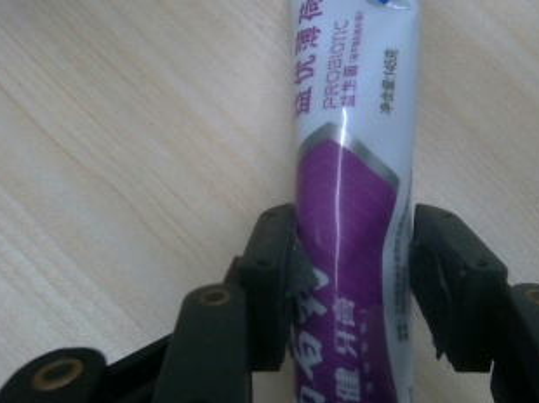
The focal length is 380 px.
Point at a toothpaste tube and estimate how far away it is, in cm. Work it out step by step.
Position in the image: (353, 35)
Edges: (296, 208), (407, 208)
Apparent size = 407 - 296 = 111 px
True size ~ 2.4 cm
Depth = focal length * true size / apparent size = 380 * 2.4 / 111 = 8.2 cm
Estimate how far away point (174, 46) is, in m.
0.12
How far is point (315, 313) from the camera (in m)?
0.07
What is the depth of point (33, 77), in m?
0.12
